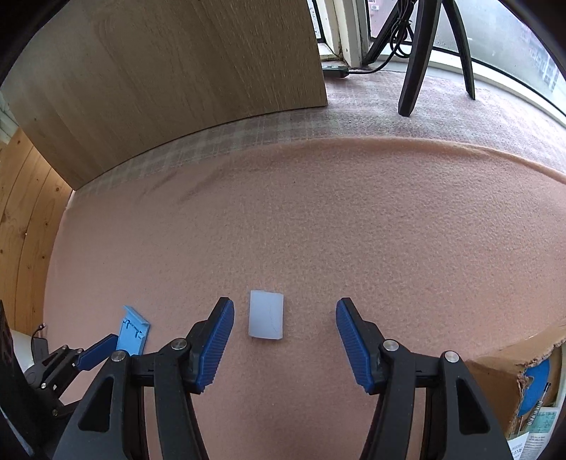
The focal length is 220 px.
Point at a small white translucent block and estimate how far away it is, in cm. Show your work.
Position in the image: (266, 319)
Endpoints: (248, 314), (283, 316)
Apparent size = √((283 − 248)² + (316 − 314)²) = 35 px
True size ≈ 2.1 cm
Distance from the camera = focal length × true size ÷ apparent size = 220 × 2.1 ÷ 35 = 13.2 cm
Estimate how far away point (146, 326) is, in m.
0.153
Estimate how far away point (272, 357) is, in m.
0.126
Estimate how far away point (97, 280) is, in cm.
19.4
